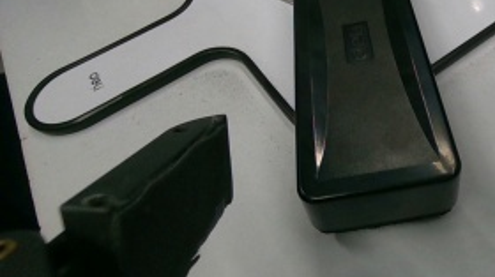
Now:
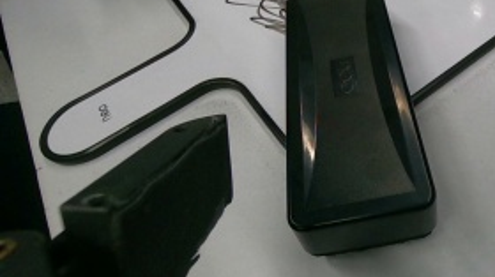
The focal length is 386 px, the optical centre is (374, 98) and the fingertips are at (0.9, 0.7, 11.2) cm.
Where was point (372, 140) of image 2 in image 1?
[389, 107]
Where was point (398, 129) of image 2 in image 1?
[418, 97]
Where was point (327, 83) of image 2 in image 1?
[339, 49]
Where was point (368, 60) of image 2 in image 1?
[383, 26]
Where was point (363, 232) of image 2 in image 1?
[379, 205]
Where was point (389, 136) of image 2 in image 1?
[408, 104]
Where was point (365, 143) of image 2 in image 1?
[381, 111]
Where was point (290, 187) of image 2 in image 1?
[300, 157]
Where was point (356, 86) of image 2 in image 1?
[370, 53]
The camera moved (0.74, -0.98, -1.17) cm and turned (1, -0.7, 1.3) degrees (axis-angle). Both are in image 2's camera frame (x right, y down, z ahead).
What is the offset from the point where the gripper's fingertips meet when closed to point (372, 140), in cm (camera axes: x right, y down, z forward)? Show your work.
In image 1: (389, 107)
Lens distortion: small
Without the rotation = (389, 107) rotated by (-1, 0.7, -1.3) degrees = (394, 113)
Shift in y = 113 - 140 = -27 px
Pixels from centre = 113 - 98 = 15 px
Depth = (focal length · move down - pixels from centre · move ahead) / shift = (386 · (-0.98) - 15 · (-1.17)) / (-27) = (-378.28 - (-17.55)) / (-27) = -360.73 / (-27) = 13.4 cm
Right of the camera = (x - centre x) · depth / focal length = (372 - 374) · 13.4 / 386 = -0.1 cm
Down from the camera = (y - centre y) · depth / focal length = (140 - 98) · 13.4 / 386 = 1.5 cm
Offset = (right, down, depth) - fingertips = (-0.1, 1.5, 13.4) - (0.9, 0.7, 11.2) = (-1.0, 0.8, 2.2) cm
Between the fingers? no
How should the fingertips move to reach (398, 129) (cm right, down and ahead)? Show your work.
In image 1: (418, 97)
Lens distortion: small
Without the rotation = (418, 97) rotated by (-1, 0.7, -1.3) degrees = (423, 103)
Shift in y = 103 - 129 = -26 px
Pixels from centre = 103 - 98 = 5 px
Depth = (focal length · move down - pixels from centre · move ahead) / shift = (386 · (-0.98) - 5 · (-1.17)) / (-26) = (-378.28 - (-5.85)) / (-26) = -372.43 / (-26) = 14.3 cm
Right of the camera = (x - centre x) · depth / focal length = (398 - 374) · 14.3 / 386 = 0.9 cm
Down from the camera = (y - centre y) · depth / focal length = (129 - 98) · 14.3 / 386 = 1.1 cm
Offset = (right, down, depth) - fingertips = (0.9, 1.1, 14.3) - (0.9, 0.7, 11.2) = (0.0, 0.4, 3.1) cm
Between the fingers? no
